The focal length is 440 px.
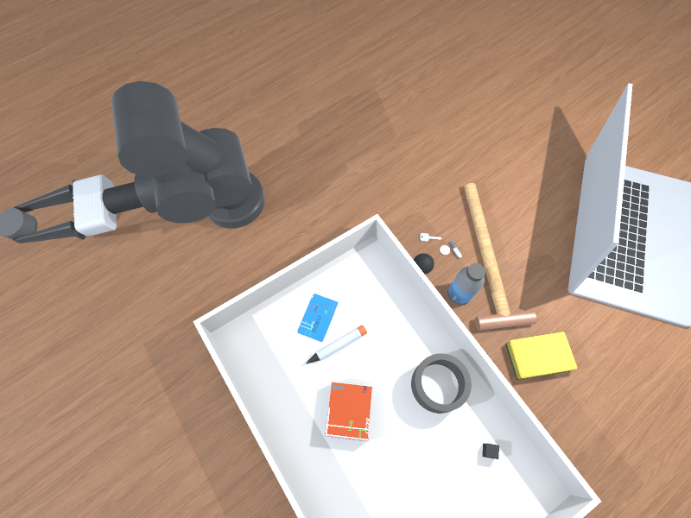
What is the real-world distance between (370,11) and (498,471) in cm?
115.4

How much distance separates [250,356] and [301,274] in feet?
0.60

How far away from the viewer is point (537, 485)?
2.455 ft

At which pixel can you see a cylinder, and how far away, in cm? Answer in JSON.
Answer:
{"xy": [16, 223], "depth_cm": 80.3}

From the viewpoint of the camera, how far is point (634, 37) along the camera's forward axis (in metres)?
1.18

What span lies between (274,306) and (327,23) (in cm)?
80.1

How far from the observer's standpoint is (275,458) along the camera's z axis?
71.5cm

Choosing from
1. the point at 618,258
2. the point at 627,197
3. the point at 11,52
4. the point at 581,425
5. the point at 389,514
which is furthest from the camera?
the point at 11,52

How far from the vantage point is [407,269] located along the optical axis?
2.835 feet

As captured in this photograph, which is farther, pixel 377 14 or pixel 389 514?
pixel 377 14

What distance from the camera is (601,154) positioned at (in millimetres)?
885

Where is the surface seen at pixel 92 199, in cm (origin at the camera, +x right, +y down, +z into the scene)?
(-45.6, -10.7, 79.6)

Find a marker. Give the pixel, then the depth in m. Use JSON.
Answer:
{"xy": [338, 344], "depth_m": 0.823}

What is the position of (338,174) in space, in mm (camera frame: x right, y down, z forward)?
(-17, -190, 997)

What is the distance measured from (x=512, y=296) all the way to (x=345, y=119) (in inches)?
21.96

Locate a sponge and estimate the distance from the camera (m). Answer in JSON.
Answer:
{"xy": [541, 356], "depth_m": 0.813}

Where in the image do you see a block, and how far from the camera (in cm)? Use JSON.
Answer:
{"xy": [491, 451], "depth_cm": 74.9}

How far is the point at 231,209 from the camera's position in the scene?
91.9 cm

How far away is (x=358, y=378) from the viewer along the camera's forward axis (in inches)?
32.14

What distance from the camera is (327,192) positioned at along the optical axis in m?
0.98
